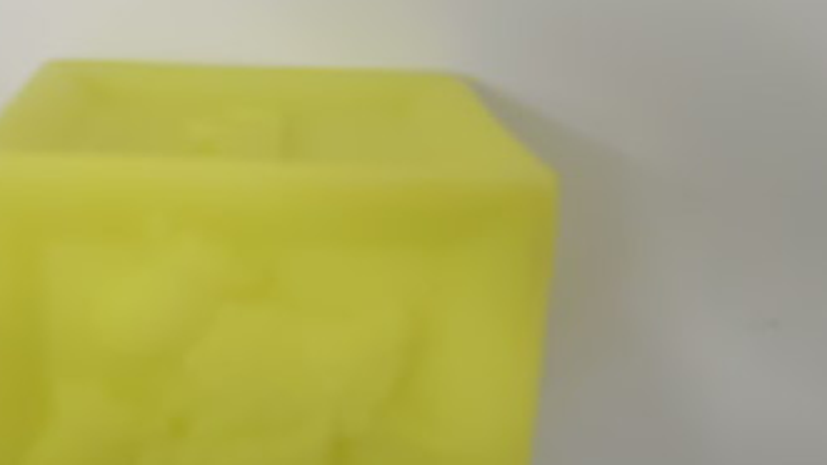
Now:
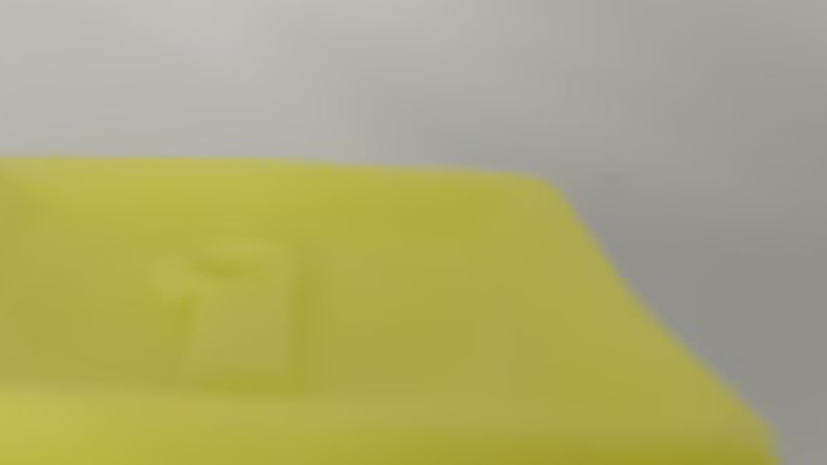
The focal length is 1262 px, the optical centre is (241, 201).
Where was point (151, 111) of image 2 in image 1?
hidden
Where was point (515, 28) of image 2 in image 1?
[635, 115]
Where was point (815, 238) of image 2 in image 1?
out of view
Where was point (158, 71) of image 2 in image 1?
hidden
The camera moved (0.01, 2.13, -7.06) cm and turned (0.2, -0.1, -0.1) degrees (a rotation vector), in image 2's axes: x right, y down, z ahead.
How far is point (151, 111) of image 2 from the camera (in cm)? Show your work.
In image 1: hidden, so can't triangulate
Depth ≈ 23.6 cm
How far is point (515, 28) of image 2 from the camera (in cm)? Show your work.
In image 1: (635, 115)
Lens distortion: small
Without the rotation = (635, 115) rotated by (-0.2, 0.1, 0.1) degrees = (637, 120)
Parallax in x = 637 − 515 = 122 px
Pixels from centre = 637 − 241 = 396 px
Depth = (focal length × move right − pixels from centre × move ahead) / parallax = (1262 × 0.01 − 396 × (-7.06)) / 122 = (12.62 − (-2795.76)) / 122 = 2808.38 / 122 = 23.0 cm
